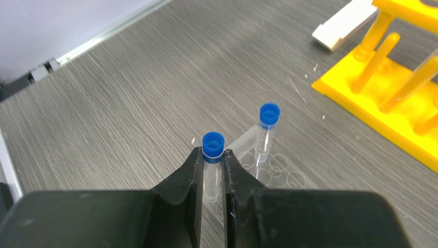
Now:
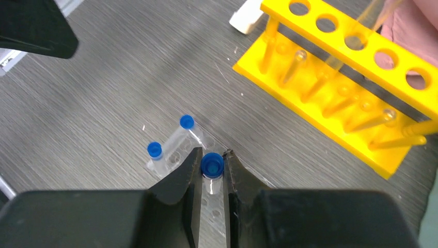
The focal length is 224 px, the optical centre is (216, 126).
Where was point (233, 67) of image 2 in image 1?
[312, 85]
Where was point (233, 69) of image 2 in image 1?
[312, 87]
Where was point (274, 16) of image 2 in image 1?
[393, 11]
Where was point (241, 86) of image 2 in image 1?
[323, 108]
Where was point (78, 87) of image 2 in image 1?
[128, 87]
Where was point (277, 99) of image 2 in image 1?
[373, 129]
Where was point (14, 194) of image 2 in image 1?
[21, 194]
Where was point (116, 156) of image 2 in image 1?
[153, 170]
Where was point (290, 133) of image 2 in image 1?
[396, 176]
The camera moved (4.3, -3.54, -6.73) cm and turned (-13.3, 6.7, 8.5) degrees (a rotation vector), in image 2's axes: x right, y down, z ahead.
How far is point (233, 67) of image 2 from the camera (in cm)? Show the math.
Same point in image 1: (312, 85)
Lens distortion: small
Corrected for the turn = (312, 85) rotated by (13.3, -6.7, -8.5) degrees = (277, 18)
Disparity in y = 18 - 67 = -49 px
Pixels from centre = 18 - 126 = -108 px
Depth = (focal length * move down - pixels from centre * move ahead) / disparity = (224 * (-3.54) - (-108) * (-6.73)) / (-49) = (-792.96 - 726.84) / (-49) = -1519.8 / (-49) = 31.0 cm
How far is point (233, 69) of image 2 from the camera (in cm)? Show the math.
Same point in image 1: (312, 87)
Lens distortion: small
Corrected for the turn = (312, 87) rotated by (13.3, -6.7, -8.5) degrees = (278, 20)
Disparity in y = 20 - 69 = -49 px
Pixels from centre = 20 - 126 = -106 px
Depth = (focal length * move down - pixels from centre * move ahead) / disparity = (224 * (-3.54) - (-106) * (-6.73)) / (-49) = (-792.96 - 713.38) / (-49) = -1506.34 / (-49) = 30.7 cm
